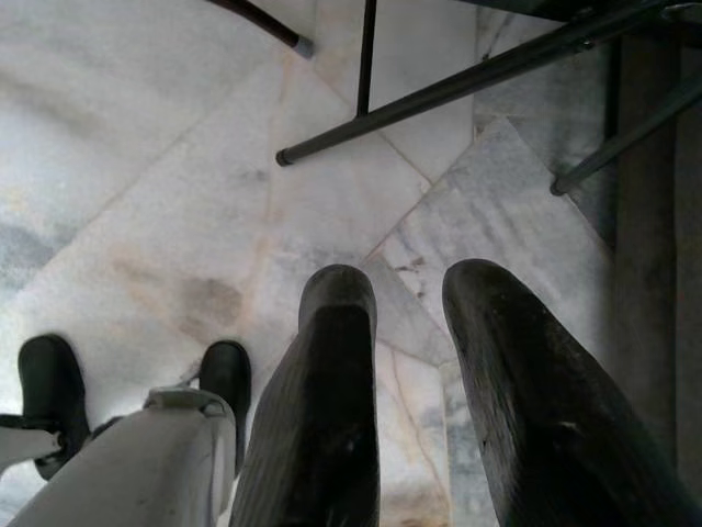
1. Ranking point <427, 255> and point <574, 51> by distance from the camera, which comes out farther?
Farther: point <427, 255>
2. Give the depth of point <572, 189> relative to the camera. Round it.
Close to 26in.
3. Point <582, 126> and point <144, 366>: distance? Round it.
Close to 30in.
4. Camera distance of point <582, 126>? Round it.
Roughly 28in from the viewpoint.
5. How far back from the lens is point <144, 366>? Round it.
Close to 25in.
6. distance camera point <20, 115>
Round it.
Its depth is about 25in.
